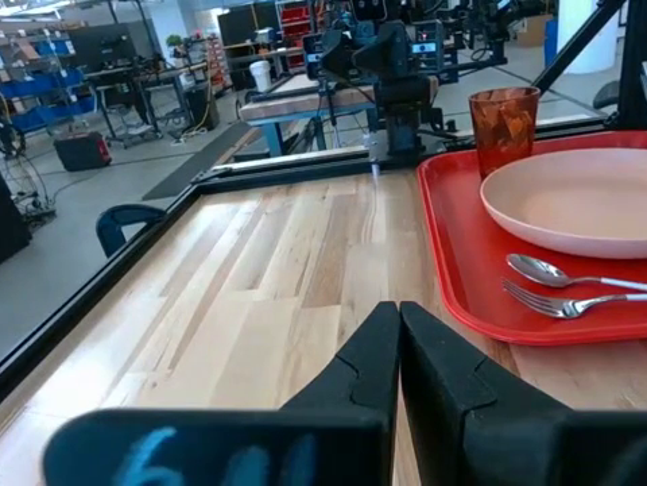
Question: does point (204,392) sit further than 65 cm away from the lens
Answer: no

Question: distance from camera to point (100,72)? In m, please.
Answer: ~4.686 m

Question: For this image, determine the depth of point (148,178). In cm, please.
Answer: ~422.1 cm

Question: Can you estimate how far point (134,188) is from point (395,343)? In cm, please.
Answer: ~435.3 cm

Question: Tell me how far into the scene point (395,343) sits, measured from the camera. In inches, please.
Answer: ~3.1 in

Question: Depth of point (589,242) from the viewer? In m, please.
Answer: ~0.353 m

